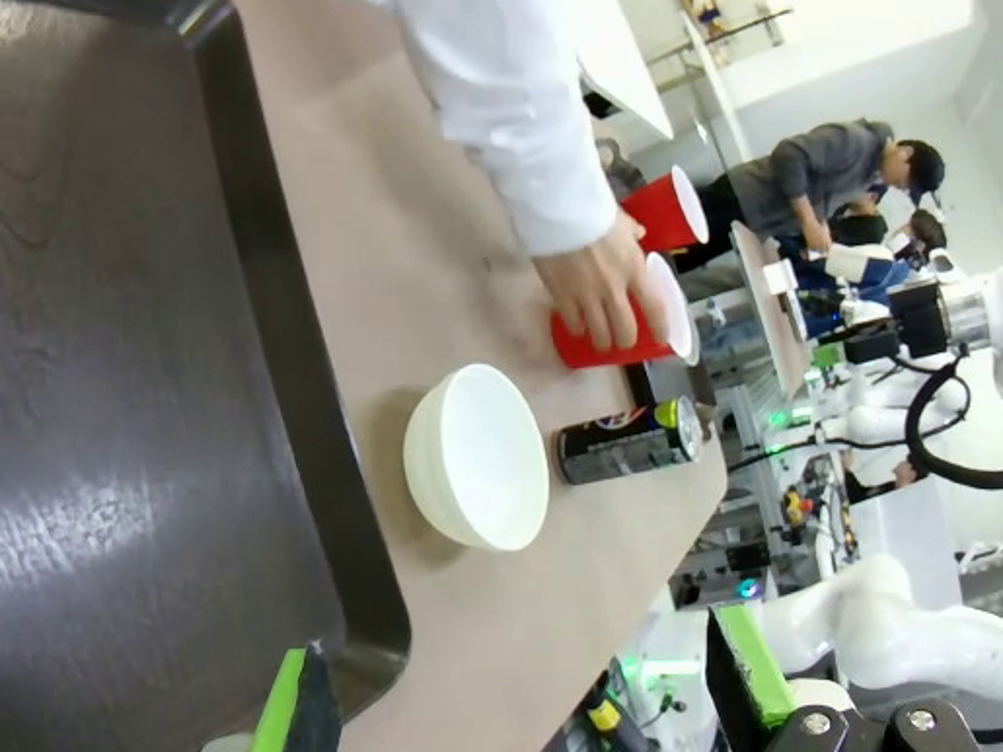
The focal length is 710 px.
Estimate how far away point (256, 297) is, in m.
0.351
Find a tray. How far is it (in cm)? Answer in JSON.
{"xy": [121, 509], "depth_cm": 26.0}
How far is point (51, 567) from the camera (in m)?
0.226
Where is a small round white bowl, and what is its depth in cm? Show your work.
Location: (476, 456)
Opposite edges: (476, 365), (476, 546)
Size in the image = 546 − 365 = 181 px
Physical size ≈ 10.6 cm
Depth = focal length × physical size / size in the image = 710 × 10.6 / 181 = 41.6 cm
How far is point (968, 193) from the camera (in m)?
3.420
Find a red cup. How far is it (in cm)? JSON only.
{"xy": [579, 353], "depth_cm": 61.4}
